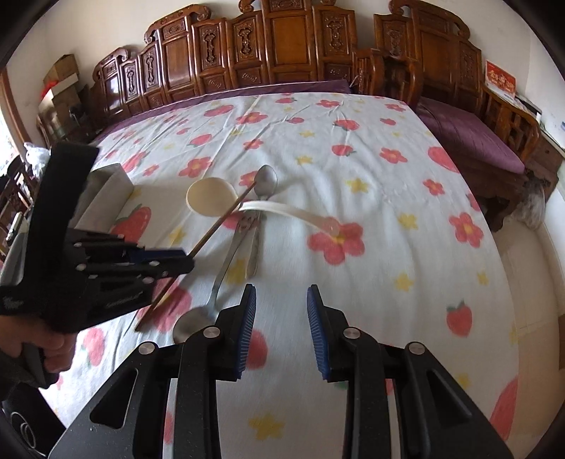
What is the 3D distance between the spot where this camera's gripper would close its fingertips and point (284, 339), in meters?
0.049

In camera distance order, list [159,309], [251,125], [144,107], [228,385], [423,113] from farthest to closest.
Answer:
[144,107] > [423,113] > [251,125] > [159,309] > [228,385]

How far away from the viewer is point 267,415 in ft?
0.393

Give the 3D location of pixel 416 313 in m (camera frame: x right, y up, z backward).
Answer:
(0.114, -0.064, -0.151)

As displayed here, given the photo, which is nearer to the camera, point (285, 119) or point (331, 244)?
point (331, 244)

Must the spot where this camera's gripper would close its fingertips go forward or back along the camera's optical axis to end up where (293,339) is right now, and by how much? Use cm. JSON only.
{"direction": "forward", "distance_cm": 2.6}

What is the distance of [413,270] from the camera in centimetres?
17.4

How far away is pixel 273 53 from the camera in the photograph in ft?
2.772

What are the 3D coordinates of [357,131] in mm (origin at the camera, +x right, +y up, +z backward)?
(132, 186, -331)

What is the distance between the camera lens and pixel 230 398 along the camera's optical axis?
0.424 feet

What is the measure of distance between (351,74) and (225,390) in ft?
4.160

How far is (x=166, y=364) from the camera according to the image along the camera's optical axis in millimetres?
64

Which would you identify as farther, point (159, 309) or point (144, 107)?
point (144, 107)

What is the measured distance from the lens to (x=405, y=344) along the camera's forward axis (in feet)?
0.453

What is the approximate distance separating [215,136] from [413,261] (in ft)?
1.256

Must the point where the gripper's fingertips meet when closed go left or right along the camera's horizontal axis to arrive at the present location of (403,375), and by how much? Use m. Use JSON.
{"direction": "right", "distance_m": 0.044}

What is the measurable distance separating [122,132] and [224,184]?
69.8 centimetres

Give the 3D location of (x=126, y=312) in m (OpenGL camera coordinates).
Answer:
(-0.095, -0.046, -0.103)

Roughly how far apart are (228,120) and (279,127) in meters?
0.134

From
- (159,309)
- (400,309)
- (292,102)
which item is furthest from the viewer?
(292,102)

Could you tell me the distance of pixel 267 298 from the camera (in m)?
0.177

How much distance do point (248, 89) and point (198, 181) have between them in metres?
0.979

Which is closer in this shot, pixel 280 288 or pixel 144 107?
pixel 280 288

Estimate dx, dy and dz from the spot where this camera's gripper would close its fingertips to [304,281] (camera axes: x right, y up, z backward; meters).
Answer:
(0.019, -0.001, -0.054)

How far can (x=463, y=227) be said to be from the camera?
0.193m

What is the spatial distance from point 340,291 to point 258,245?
0.290ft

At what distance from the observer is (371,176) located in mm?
254
